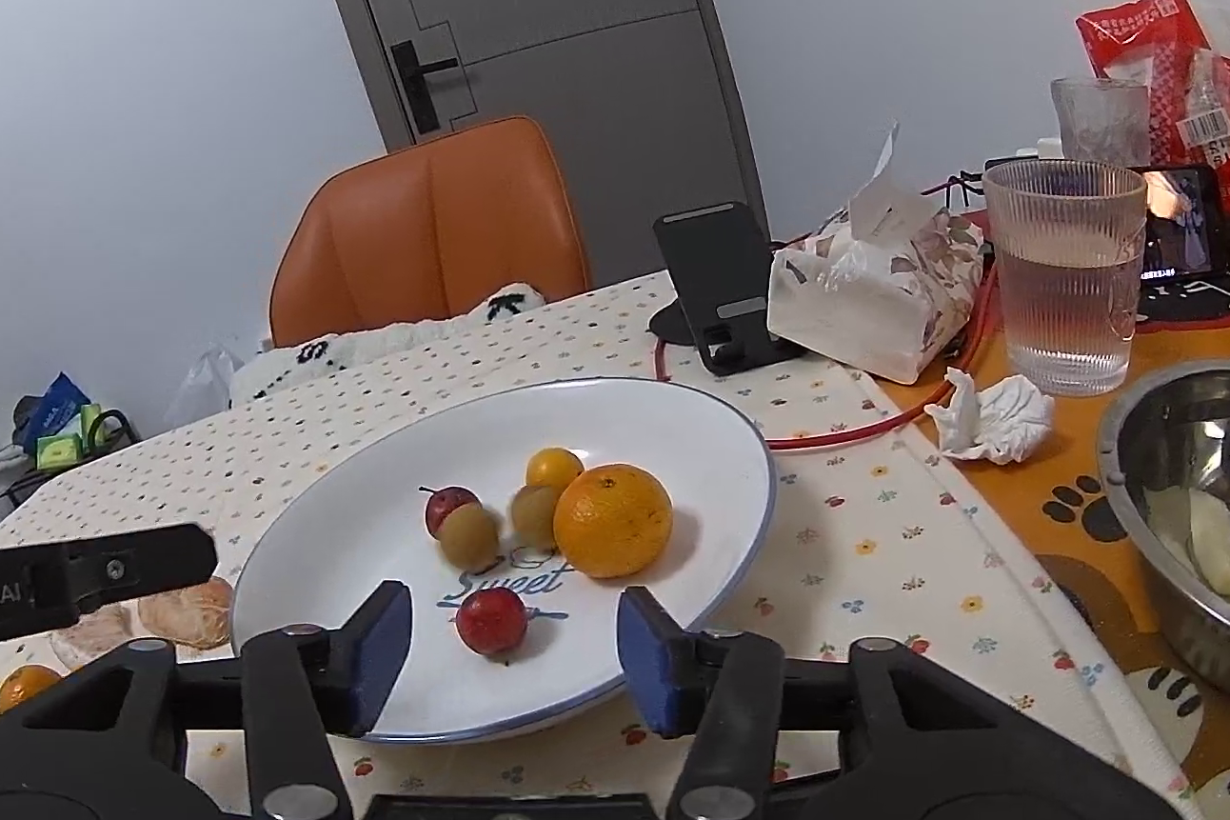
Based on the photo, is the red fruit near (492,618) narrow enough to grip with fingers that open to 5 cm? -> Yes
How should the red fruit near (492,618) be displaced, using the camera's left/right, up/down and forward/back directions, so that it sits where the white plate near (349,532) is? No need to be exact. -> Left by 7 cm, up by 2 cm, forward by 8 cm
